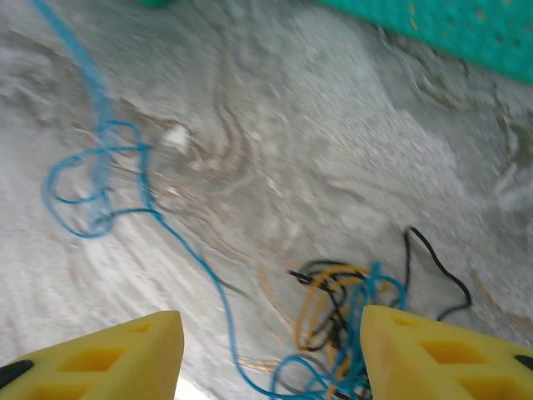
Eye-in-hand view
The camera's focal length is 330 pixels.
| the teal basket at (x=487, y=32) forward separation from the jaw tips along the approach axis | 9.1 cm |
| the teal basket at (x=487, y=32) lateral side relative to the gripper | right |
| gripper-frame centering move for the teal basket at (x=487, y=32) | right by 9.7 cm, then up by 7.8 cm |
